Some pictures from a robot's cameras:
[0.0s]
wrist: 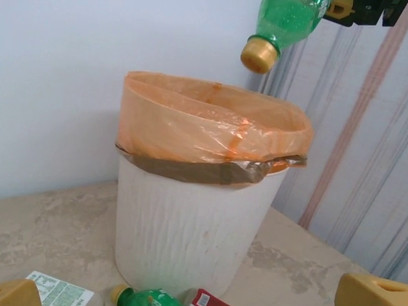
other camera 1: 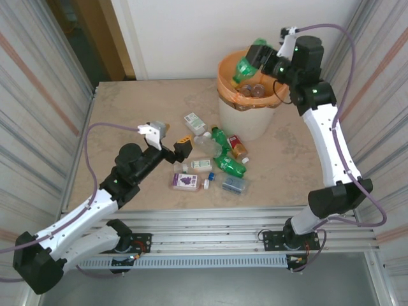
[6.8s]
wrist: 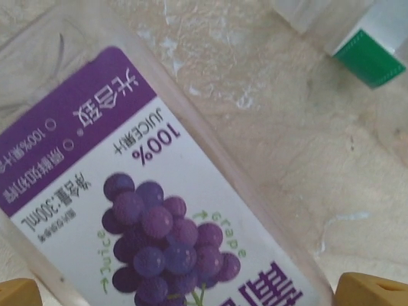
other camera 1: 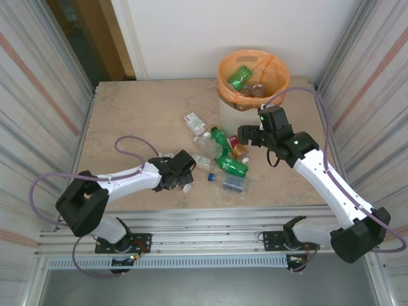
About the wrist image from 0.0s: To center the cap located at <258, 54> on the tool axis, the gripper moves 2.0 inches to the right and 2.4 inches up.
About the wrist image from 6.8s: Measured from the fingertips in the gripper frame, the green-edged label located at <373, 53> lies 2.4 inches to the right, 2.6 inches up and 1.3 inches forward.
